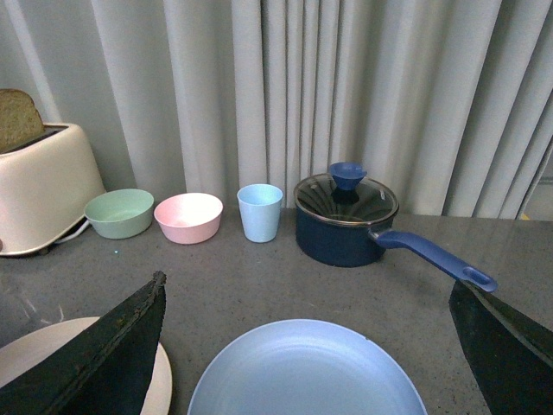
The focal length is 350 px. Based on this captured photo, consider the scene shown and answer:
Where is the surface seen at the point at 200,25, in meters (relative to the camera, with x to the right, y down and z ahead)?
(-0.119, -0.292, 0.536)

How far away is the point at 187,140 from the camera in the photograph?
2.061 ft

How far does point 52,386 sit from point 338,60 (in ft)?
1.89

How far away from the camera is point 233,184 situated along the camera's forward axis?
70.3 centimetres

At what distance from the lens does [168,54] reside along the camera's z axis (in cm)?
58.7

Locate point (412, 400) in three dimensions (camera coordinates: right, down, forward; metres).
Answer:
(0.133, 0.185, 0.333)

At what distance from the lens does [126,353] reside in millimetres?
77

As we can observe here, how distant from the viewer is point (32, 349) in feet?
1.24

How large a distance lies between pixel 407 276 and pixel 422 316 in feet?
0.27

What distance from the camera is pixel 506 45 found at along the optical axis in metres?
0.52

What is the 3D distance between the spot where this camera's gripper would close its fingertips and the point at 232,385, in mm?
303

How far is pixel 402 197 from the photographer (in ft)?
2.34

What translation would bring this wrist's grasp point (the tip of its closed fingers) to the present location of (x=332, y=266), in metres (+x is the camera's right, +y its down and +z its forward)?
(0.079, 0.064, 0.440)

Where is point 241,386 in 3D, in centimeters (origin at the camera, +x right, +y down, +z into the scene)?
(-3.7, 18.2, 35.5)

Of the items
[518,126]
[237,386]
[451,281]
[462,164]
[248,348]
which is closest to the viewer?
[237,386]

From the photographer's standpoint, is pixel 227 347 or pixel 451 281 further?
pixel 451 281

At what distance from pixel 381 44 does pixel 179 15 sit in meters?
0.32

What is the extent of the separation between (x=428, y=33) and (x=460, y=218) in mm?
352

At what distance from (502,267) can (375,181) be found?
24.5cm

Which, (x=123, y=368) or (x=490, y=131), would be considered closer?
(x=123, y=368)

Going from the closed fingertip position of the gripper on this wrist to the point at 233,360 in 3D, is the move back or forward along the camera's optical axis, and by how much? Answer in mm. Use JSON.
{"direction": "forward", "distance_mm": 268}

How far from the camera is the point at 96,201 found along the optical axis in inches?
24.51

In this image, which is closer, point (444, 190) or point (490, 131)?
point (490, 131)

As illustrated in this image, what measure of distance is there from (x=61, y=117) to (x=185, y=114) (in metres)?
0.23

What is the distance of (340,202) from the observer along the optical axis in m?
0.55

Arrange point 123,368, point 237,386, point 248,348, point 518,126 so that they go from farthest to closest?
point 518,126 > point 248,348 > point 237,386 > point 123,368

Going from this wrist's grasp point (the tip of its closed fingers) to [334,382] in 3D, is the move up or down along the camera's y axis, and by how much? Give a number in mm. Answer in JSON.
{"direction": "down", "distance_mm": 161}
